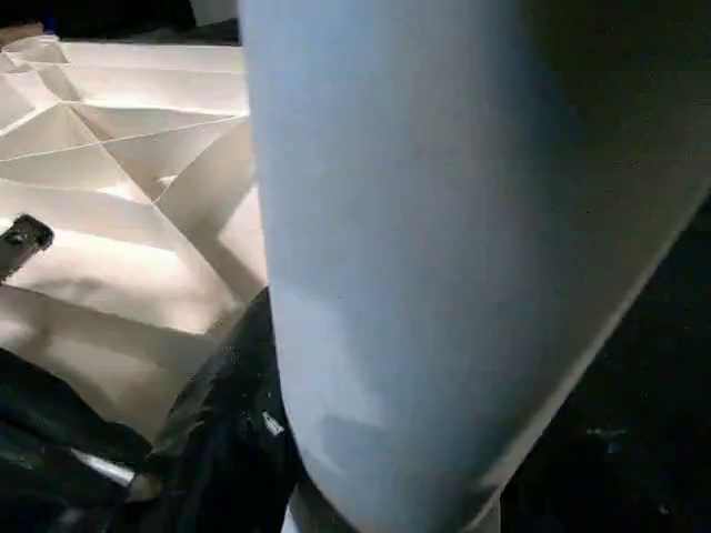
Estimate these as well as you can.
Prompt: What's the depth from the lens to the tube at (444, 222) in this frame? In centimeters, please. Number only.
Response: 4.2

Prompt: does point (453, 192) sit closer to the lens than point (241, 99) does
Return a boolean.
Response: True

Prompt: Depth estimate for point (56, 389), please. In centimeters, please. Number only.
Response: 17.9

